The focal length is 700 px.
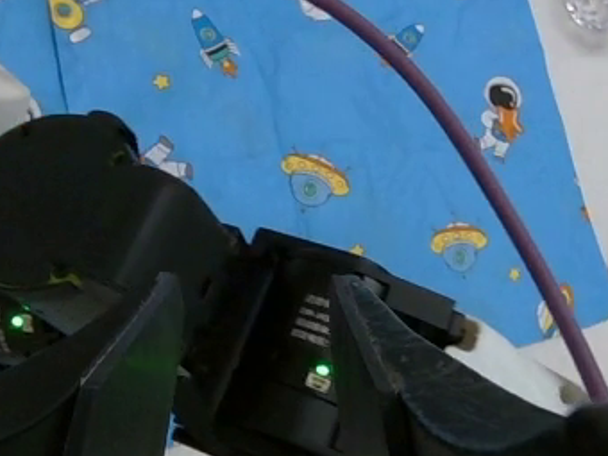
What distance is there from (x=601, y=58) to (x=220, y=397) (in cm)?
58.8

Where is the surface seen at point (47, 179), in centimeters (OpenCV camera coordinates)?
(-7.5, -1.4, 20.0)

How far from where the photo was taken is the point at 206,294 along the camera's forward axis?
0.236 metres

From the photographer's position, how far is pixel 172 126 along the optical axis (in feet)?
1.575

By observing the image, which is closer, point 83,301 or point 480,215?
point 83,301

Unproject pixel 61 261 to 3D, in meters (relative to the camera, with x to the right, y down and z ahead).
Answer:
(-0.066, 0.009, 0.188)

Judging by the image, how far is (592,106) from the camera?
66.3 cm

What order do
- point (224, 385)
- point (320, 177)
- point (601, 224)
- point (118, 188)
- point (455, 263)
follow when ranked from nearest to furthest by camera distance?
point (118, 188)
point (224, 385)
point (320, 177)
point (455, 263)
point (601, 224)

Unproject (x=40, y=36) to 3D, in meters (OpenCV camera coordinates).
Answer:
(-0.175, -0.127, 0.452)

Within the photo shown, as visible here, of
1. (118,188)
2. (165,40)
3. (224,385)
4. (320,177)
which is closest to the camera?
(118,188)

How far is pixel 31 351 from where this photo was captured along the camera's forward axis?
0.270 m

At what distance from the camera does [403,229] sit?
546 millimetres

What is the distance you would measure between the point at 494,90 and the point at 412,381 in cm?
56.4

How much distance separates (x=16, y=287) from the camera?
0.616ft

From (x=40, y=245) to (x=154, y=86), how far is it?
0.308m

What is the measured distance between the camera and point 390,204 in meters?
0.545

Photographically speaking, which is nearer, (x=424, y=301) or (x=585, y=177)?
(x=424, y=301)

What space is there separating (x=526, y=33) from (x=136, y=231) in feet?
1.794

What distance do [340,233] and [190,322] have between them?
0.985 ft

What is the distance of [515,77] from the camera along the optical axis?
62.6 centimetres

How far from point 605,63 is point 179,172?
17.55 inches

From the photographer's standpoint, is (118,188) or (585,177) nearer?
(118,188)

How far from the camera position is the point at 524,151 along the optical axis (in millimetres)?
615
